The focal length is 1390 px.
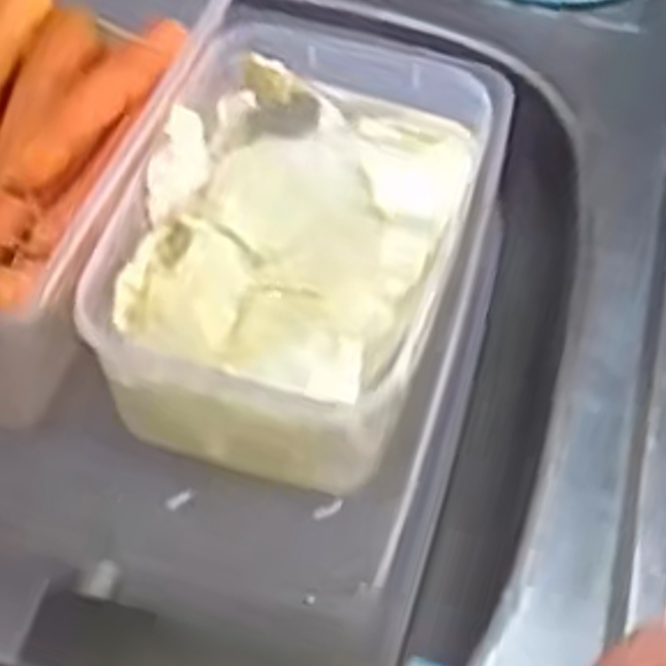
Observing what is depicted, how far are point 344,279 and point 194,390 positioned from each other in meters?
0.089

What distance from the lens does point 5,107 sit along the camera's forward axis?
2.128ft

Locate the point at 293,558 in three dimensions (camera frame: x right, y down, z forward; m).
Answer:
(-0.016, 0.095, 0.582)

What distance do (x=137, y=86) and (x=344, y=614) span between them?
25.5 cm

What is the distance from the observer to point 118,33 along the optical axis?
2.140 ft

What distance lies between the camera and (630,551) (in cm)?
62.3

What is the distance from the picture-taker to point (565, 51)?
798 mm

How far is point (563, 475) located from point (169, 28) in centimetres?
27.5

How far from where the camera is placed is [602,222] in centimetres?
71.8

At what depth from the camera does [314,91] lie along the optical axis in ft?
2.156

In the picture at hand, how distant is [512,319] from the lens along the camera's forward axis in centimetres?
68.1

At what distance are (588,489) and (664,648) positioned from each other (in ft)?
0.735

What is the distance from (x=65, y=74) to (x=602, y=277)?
277mm

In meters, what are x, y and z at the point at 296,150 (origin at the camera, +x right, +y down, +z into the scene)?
(-0.016, -0.083, 0.644)

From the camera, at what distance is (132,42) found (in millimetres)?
652

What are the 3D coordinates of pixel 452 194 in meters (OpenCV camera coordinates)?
(0.054, -0.062, 0.631)

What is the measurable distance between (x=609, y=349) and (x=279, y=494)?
0.611ft

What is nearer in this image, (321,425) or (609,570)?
(321,425)

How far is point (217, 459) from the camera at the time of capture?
0.598 meters

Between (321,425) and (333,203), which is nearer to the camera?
(321,425)
